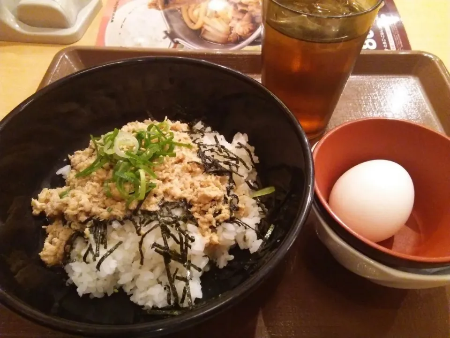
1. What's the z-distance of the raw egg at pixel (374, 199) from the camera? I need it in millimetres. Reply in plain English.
The camera is separated from the raw egg at pixel (374, 199) by 304 millimetres.
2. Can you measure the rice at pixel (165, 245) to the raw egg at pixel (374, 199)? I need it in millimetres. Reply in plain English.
Between the rice at pixel (165, 245) and the raw egg at pixel (374, 199), the distance is 126 millimetres.
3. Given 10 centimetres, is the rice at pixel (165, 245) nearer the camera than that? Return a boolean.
false
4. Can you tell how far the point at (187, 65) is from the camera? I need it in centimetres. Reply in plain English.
The point at (187, 65) sits 35.0 centimetres from the camera.
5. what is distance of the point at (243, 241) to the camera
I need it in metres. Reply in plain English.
The point at (243, 241) is at a depth of 0.312 metres.
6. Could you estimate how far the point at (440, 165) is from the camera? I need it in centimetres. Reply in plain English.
The distance from the camera to the point at (440, 165) is 32.5 centimetres.
